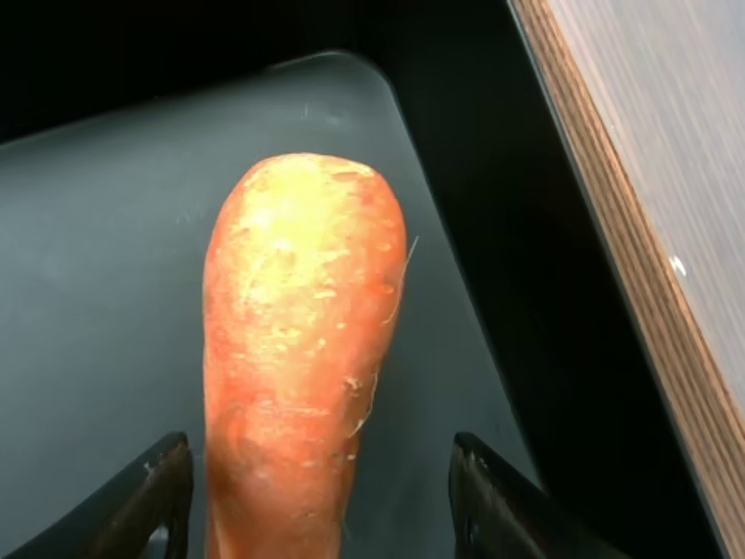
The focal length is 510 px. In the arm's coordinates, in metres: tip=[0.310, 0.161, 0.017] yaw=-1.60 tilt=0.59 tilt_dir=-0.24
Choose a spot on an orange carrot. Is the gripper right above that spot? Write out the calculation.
Orange carrot: at (300, 342)
Where the gripper would land: (320, 459)
Gap right in the picture ≈ -0.006 m
Gap up in the picture ≈ 0.023 m
Picture right, in the arm's axes = (cos(yaw), sin(yaw)) = (cos(-1.60), sin(-1.60)) = (-0.029, -1.000)
Picture up, in the arm's axes = (-sin(yaw), cos(yaw)) = (1.000, -0.029)
Move = gap right · picture right + gap up · picture up = -0.006 · (-0.029, -1.000) + 0.023 · (1.000, -0.029) = (0.023, 0.005) m
New position = tip + move = (0.310, 0.161) + (0.023, 0.005) = (0.333, 0.166) m
Distance to move = √(0.023² + 0.005²) = 0.024 m
Lined up (within 0.02 m)? 0.024 ≥ 0.02, so no
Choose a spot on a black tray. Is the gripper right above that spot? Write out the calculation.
Black tray: at (14, 311)
Where the gripper would land: (320, 459)
Gap right in the picture ≈ -0.069 m
Gap up in the picture ≈ 0.029 m
Picture right, in the arm's axes = (cos(yaw), sin(yaw)) = (cos(-1.60), sin(-1.60)) = (-0.029, -1.000)
Picture up, in the arm's axes = (-sin(yaw), cos(yaw)) = (1.000, -0.029)
Move = gap right · picture right + gap up · picture up = -0.069 · (-0.029, -1.000) + 0.029 · (1.000, -0.029) = (0.031, 0.068) m
New position = tip + move = (0.310, 0.161) + (0.031, 0.068) = (0.341, 0.229) m
Distance to move = √(0.031² + 0.068²) = 0.075 m
Lined up (within 0.02 m)? 0.075 ≥ 0.02, so no
